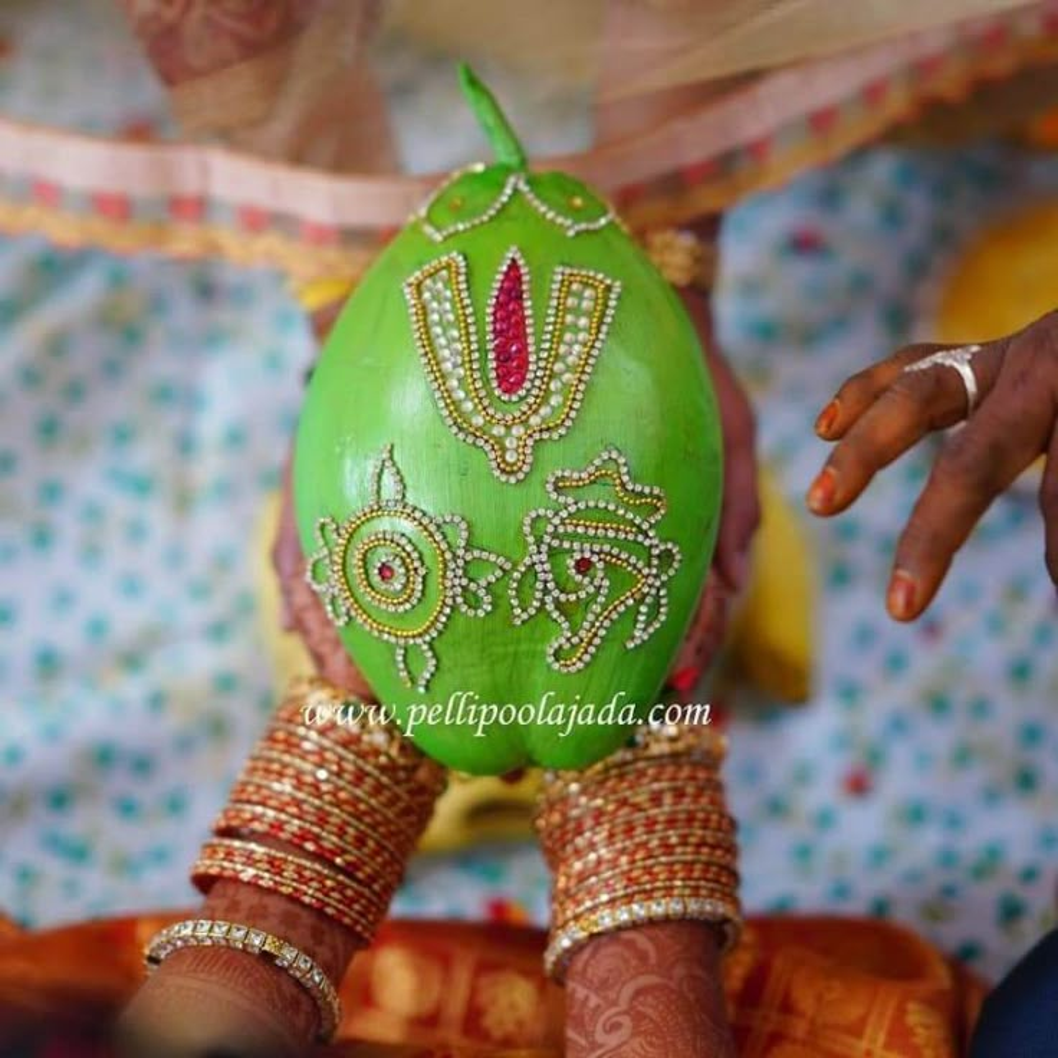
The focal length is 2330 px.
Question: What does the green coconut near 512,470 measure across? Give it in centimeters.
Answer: The span of the green coconut near 512,470 from edge to edge is 14.5 cm.

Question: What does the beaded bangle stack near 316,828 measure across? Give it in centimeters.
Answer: The span of the beaded bangle stack near 316,828 from edge to edge is 6.7 cm.

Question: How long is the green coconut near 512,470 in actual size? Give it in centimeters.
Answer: In real life, the green coconut near 512,470 is about 23.6 cm long.

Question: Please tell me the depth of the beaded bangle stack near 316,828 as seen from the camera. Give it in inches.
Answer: The distance between the lens and the beaded bangle stack near 316,828 is 32.4 in.

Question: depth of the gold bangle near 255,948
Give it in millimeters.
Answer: The depth of the gold bangle near 255,948 is 799 mm.

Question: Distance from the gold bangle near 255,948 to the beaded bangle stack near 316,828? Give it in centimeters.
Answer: The actual distance between the beaded bangle stack near 316,828 and the gold bangle near 255,948 is close to 4.9 cm.

